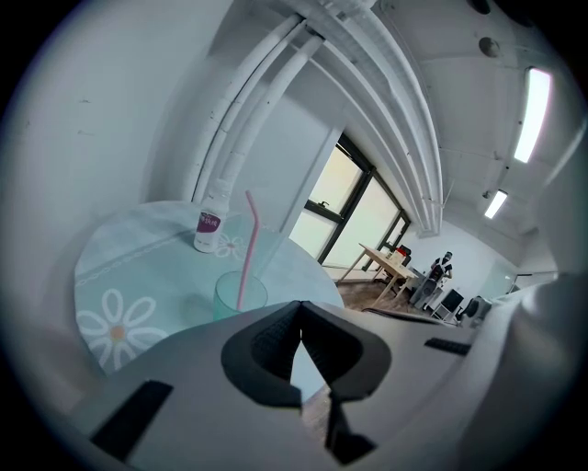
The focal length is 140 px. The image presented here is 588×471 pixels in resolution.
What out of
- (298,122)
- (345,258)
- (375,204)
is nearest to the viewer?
(298,122)

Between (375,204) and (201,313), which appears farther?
(375,204)

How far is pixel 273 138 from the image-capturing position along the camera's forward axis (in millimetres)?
810

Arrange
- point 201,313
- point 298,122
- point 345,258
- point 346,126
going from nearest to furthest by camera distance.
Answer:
point 201,313 < point 298,122 < point 346,126 < point 345,258

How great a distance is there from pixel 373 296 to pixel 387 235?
1.441 metres

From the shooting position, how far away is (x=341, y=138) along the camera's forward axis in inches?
50.37

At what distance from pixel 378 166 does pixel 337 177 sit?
62.2cm

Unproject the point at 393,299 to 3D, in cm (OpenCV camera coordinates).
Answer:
(213.0, 140.2, 250.1)

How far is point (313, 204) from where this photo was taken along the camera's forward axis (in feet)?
5.145

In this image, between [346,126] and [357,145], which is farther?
[357,145]

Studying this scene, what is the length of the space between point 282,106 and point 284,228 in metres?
0.930

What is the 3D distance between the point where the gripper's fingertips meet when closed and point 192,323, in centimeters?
20.8

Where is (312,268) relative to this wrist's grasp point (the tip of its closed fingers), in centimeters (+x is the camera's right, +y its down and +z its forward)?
(6.4, 8.7, 46.7)

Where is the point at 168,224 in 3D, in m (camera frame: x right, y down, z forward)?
(-0.396, -0.032, 0.342)

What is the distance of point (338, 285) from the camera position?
2.061 metres

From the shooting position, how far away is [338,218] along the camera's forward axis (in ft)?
6.025

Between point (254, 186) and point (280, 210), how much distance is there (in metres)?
0.287

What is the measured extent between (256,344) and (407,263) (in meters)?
3.941

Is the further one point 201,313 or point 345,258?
point 345,258

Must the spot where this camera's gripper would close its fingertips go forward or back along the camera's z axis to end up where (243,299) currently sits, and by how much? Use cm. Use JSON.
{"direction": "forward", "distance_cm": 8.6}

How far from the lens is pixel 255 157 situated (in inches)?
32.54

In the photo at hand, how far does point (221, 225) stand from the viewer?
334mm

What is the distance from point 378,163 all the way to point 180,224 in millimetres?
2007

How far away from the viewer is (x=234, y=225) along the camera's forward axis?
0.574m

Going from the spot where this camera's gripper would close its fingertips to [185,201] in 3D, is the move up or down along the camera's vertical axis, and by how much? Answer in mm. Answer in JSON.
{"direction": "up", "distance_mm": 206}

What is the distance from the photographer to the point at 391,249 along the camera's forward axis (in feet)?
10.945

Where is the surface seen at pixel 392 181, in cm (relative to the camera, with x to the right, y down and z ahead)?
(142.5, -78.9, 172.8)
